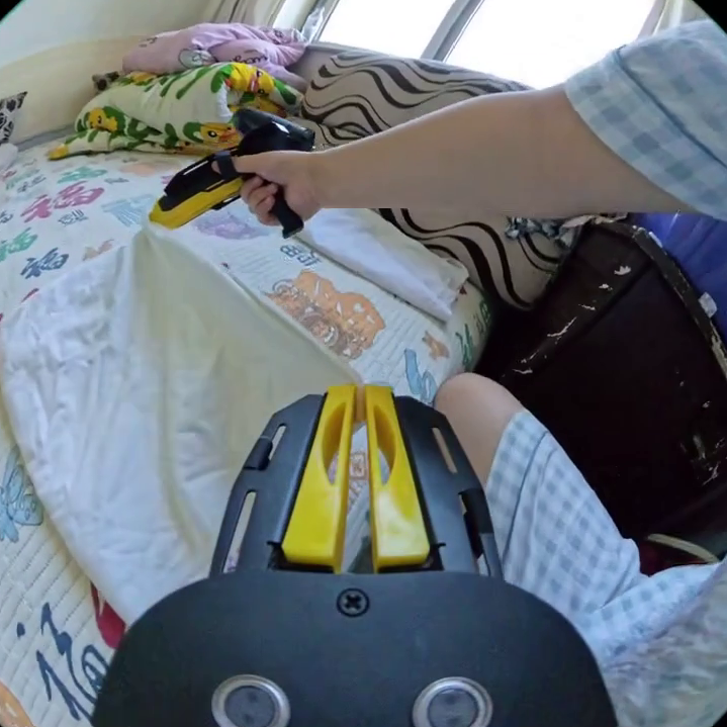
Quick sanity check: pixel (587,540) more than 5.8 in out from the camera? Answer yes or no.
Yes.
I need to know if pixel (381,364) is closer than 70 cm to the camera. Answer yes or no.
Yes.
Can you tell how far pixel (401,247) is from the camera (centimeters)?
67
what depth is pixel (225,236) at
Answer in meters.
0.46
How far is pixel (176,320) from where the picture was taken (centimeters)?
29
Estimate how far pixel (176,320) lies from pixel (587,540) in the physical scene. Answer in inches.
20
